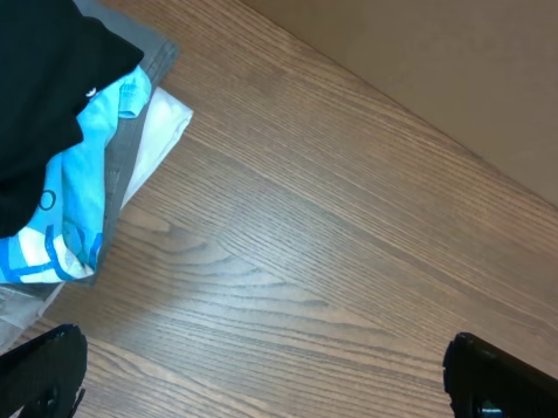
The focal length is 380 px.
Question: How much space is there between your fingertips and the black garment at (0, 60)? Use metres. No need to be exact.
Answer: 0.24

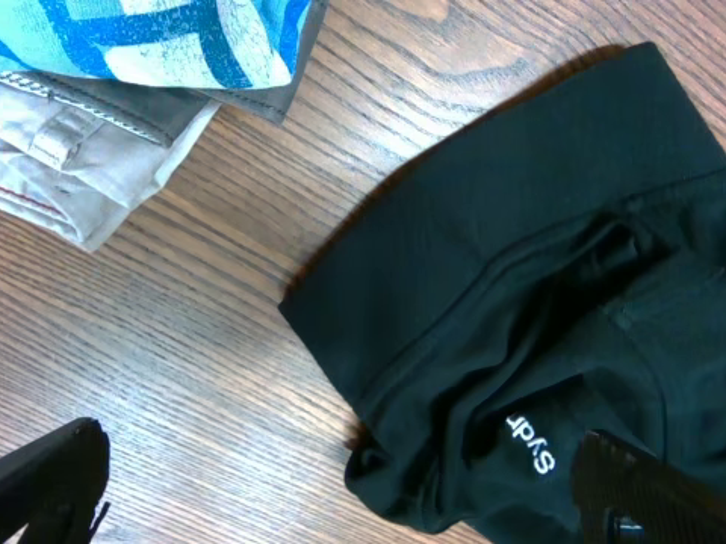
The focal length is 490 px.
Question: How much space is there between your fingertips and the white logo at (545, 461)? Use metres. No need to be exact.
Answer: 0.14

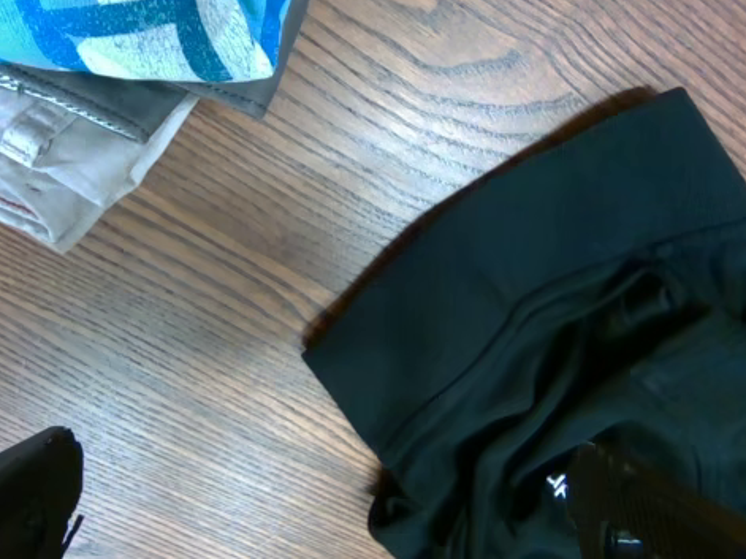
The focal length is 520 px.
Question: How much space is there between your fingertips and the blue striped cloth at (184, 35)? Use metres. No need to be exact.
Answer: 0.09

